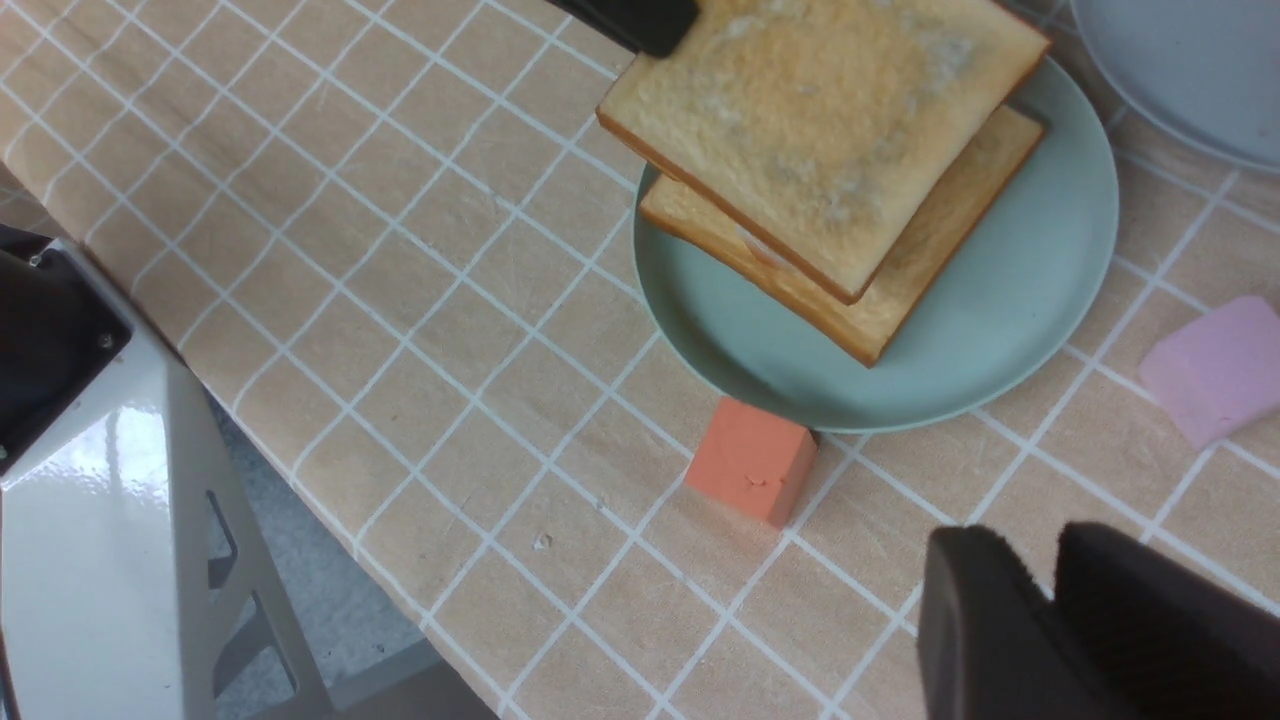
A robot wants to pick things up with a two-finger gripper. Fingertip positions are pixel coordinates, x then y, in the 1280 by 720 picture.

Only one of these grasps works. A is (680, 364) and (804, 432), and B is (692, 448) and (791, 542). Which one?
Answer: B

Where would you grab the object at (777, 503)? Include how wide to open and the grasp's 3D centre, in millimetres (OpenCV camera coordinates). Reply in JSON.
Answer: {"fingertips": [[692, 441], [825, 501]], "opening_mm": 57, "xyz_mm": [38, 36, 348]}

